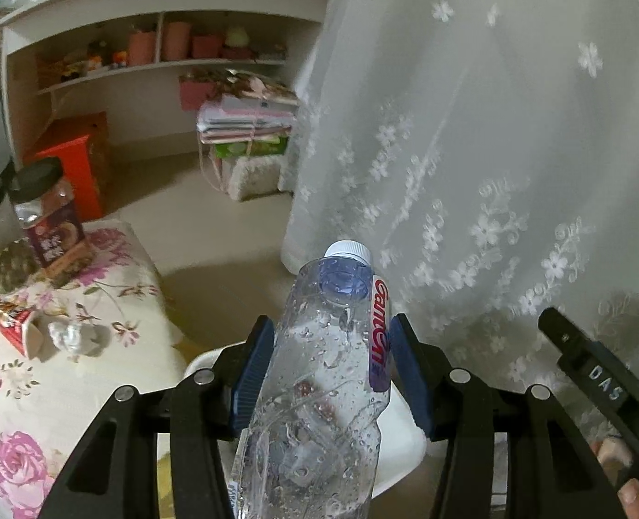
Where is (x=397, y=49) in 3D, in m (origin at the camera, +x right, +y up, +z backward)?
(0.117, 0.325, -0.338)

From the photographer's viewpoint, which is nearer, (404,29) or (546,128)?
(546,128)

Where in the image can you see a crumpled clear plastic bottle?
(319, 407)

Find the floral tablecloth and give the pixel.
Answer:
(24, 384)

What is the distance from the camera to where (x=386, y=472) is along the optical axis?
246mm

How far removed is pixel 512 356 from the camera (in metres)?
0.317

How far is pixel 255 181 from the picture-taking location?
0.893 metres

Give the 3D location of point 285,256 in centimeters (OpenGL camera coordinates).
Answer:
(-8.5, 0.7, -70.8)

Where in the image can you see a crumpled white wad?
[73,337]

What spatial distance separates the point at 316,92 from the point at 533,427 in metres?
0.729

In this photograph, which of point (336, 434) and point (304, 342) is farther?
point (304, 342)

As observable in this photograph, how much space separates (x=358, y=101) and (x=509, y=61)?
257mm

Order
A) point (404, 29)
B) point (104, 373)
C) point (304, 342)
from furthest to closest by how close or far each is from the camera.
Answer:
point (404, 29), point (104, 373), point (304, 342)

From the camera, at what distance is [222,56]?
0.760m

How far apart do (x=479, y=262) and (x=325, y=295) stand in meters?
0.268

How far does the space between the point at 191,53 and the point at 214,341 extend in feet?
3.067

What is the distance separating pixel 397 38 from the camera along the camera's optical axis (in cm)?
32.6

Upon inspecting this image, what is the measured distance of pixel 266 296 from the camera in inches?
26.85

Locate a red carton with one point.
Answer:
(14, 323)

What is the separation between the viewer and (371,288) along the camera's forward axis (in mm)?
139

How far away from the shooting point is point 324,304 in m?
0.131
